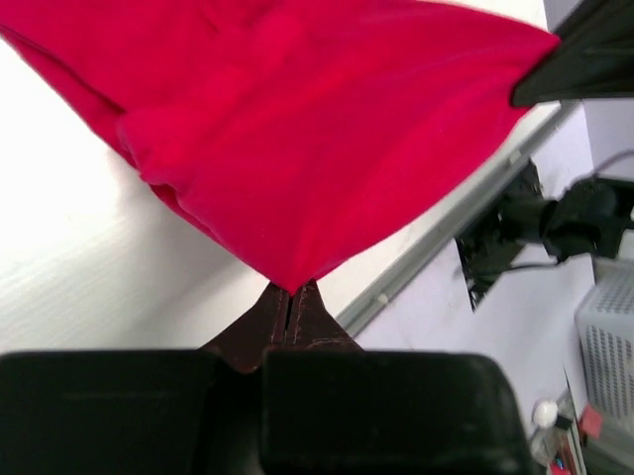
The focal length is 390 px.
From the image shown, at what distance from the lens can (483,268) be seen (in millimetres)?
517

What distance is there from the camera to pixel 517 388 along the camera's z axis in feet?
2.077

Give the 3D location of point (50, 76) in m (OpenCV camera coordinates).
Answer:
(-0.153, -0.097, 0.227)

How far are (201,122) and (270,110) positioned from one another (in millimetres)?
46

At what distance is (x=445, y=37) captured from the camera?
0.205 meters

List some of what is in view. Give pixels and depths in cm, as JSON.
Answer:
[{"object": "cloth", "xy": [298, 130], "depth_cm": 21.3}]

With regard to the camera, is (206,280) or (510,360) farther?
(510,360)

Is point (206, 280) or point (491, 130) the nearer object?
point (491, 130)

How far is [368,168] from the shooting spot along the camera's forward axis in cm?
16.5

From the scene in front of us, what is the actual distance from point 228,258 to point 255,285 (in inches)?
1.36

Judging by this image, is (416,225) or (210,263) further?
(416,225)

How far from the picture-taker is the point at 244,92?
0.250 metres

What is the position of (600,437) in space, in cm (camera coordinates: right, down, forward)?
(63.3, 42.7, 83.6)

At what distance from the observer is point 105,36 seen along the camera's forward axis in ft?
0.778

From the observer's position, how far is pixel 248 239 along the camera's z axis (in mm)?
149

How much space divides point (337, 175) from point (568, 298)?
0.723 m

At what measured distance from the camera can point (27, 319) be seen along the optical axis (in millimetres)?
239

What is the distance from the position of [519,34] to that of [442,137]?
71 millimetres
